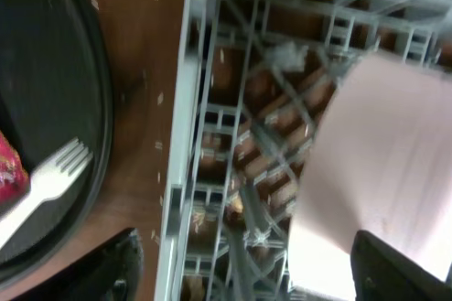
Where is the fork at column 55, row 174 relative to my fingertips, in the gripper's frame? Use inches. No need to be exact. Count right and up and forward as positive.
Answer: [-6, -2, 5]
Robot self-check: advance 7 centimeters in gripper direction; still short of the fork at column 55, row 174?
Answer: yep
